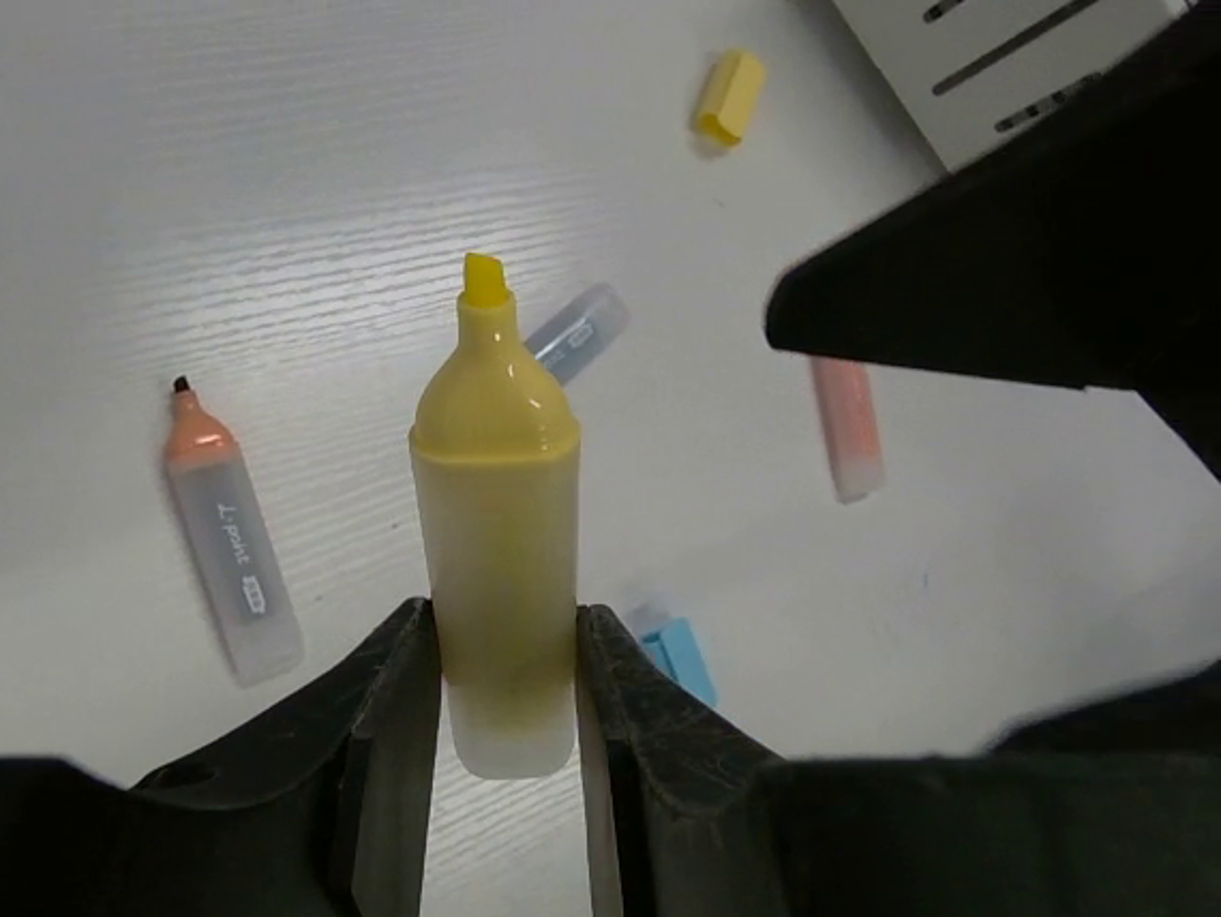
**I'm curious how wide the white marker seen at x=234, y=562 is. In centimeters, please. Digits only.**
2.5

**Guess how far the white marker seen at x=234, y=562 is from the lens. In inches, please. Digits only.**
10.9

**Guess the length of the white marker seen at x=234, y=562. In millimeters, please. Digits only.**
104

